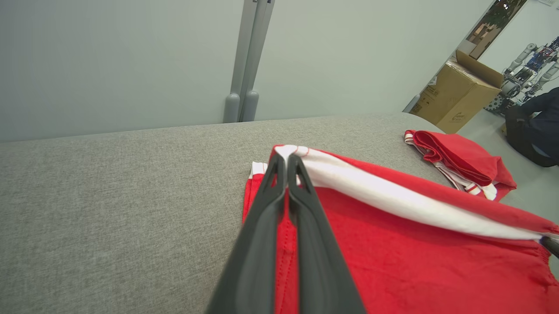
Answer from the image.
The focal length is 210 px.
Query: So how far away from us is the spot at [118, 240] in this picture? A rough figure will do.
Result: About 5 in from the camera.
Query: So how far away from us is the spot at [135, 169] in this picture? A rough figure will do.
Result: About 7 in from the camera.
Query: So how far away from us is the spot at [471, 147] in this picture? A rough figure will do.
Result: About 13 in from the camera.
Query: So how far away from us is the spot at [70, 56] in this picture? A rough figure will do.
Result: About 13 in from the camera.
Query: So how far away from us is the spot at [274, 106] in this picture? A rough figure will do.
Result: About 24 in from the camera.
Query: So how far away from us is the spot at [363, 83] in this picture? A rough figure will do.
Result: About 28 in from the camera.
